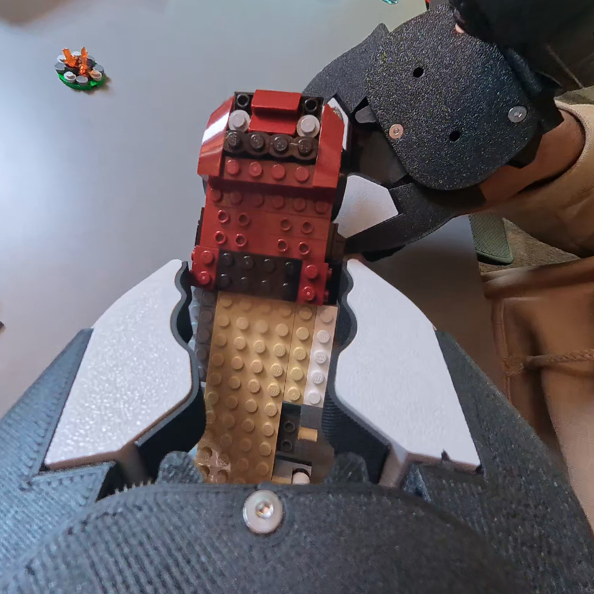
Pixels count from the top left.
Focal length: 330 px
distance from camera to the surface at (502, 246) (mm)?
roughly 454 mm

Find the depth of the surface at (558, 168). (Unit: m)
roughly 0.202 m

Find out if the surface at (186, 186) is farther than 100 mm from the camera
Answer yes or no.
yes

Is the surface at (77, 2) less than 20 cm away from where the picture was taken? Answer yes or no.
no

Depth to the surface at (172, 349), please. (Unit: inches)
roughly 3.2 in

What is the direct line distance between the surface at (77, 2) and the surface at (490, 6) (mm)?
roughly 357 mm

